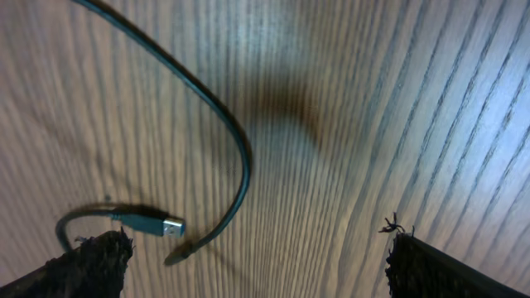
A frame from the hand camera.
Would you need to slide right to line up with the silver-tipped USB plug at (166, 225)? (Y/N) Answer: N
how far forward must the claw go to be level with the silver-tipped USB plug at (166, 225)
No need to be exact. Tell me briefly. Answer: 3 in forward.
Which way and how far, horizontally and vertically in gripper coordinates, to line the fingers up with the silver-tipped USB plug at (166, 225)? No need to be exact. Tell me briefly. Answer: It's 2 in left and 2 in down.
